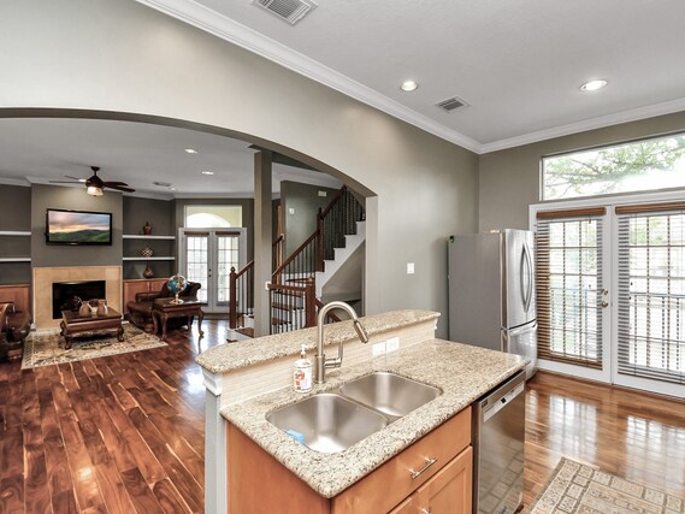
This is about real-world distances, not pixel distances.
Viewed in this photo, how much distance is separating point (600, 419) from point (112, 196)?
9.12m

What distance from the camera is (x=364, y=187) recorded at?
3.19 meters

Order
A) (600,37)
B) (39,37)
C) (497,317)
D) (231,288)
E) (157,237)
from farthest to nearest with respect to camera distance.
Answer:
(157,237) → (231,288) → (497,317) → (600,37) → (39,37)

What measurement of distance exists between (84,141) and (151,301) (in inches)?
144

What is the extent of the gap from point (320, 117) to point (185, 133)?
7.56 feet

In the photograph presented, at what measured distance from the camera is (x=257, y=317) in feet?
16.2

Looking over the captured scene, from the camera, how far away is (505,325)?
3.60m

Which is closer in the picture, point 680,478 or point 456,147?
point 680,478

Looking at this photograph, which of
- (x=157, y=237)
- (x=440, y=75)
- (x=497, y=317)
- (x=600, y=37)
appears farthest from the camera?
(x=157, y=237)

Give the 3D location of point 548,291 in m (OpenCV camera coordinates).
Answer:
(2.56, 0.43, 4.25)

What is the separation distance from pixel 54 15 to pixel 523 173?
462 cm

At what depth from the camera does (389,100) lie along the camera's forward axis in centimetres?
331

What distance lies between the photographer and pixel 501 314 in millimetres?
3610

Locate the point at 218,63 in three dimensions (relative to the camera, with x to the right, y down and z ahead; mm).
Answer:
(-793, -1242, 2226)

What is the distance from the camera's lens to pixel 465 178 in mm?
4533

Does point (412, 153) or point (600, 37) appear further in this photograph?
point (412, 153)

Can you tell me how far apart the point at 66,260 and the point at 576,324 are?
29.4 ft

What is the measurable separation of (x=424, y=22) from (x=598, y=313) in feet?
12.0

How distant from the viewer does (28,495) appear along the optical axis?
2.22 m

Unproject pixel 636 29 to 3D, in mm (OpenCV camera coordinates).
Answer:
(1951, -1510, 2260)

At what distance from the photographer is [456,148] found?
437 centimetres

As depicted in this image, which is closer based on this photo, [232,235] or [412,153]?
[412,153]

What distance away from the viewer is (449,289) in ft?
13.6
